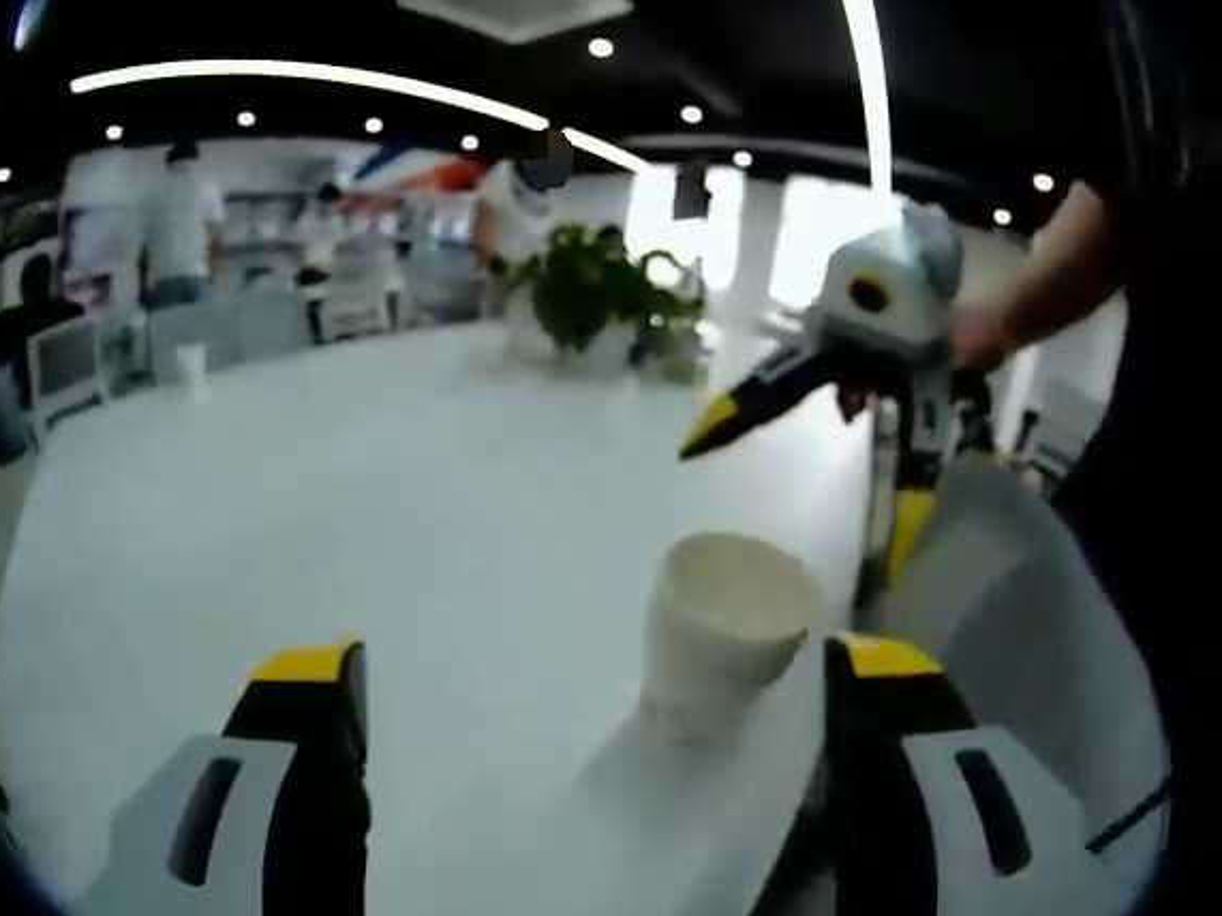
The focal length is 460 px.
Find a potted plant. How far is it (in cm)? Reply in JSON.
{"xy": [602, 311], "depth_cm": 84.4}
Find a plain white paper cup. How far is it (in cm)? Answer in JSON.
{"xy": [735, 608], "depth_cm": 19.0}
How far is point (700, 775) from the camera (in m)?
0.193
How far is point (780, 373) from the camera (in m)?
0.262
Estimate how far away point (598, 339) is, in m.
0.896
